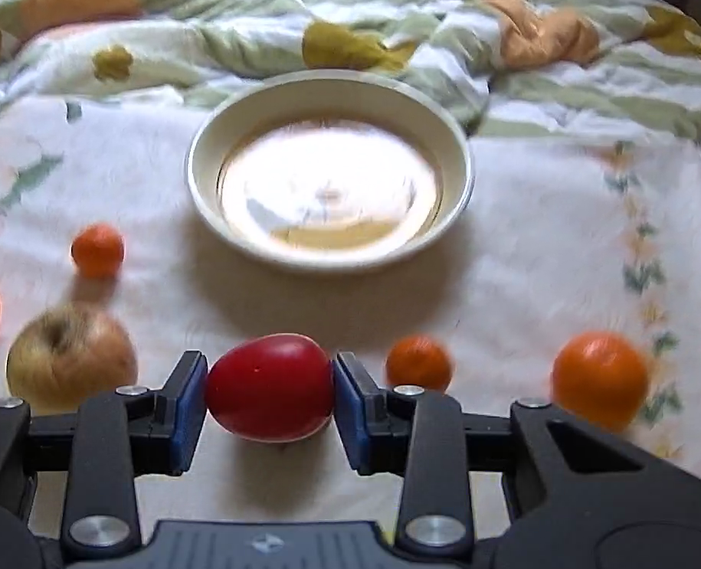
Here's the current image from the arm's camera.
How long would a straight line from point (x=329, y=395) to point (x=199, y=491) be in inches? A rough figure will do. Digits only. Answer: 7
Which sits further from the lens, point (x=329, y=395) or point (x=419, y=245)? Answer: point (x=419, y=245)
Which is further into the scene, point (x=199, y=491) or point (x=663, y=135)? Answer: point (x=663, y=135)
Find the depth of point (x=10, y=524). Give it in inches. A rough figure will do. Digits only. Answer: 2
